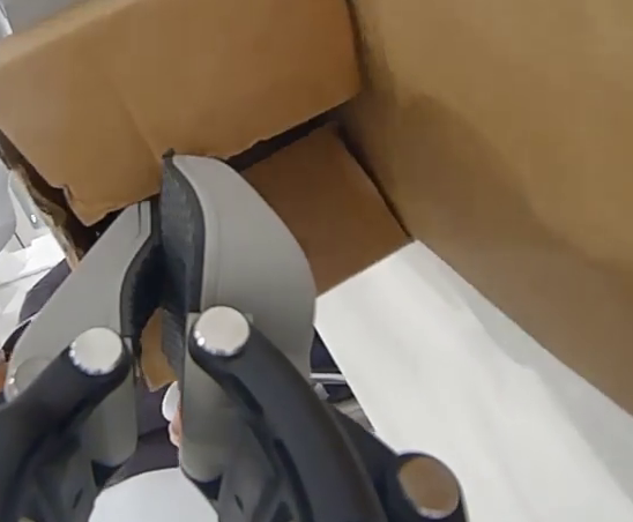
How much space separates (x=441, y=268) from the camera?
5.73 inches

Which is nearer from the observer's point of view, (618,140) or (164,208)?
(618,140)

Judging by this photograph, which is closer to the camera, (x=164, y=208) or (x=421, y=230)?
(x=164, y=208)

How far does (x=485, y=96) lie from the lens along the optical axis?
94 mm

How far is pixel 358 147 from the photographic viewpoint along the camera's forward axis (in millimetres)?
154

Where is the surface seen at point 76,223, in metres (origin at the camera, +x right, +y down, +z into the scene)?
(-0.060, -0.009, 0.129)

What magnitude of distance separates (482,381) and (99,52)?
12.0 cm

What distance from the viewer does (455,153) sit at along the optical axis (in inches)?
4.37

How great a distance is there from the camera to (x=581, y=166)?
82 mm

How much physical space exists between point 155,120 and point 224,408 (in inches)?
2.63

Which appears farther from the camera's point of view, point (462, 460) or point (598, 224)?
point (462, 460)

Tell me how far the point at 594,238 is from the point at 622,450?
1.55 inches

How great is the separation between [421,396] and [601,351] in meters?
0.117

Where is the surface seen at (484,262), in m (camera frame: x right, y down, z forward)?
(0.032, 0.000, 0.119)

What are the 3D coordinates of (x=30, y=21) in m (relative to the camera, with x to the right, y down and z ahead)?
(-0.106, -0.089, 0.179)

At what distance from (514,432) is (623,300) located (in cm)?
6.7

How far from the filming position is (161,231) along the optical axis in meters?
0.109

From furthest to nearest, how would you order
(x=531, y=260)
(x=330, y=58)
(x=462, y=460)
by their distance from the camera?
1. (x=462, y=460)
2. (x=330, y=58)
3. (x=531, y=260)

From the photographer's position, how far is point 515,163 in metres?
0.095

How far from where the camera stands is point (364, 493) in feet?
0.235

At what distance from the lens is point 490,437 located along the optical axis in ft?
0.529

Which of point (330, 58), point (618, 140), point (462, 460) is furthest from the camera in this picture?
point (462, 460)

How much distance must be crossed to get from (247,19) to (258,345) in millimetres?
75
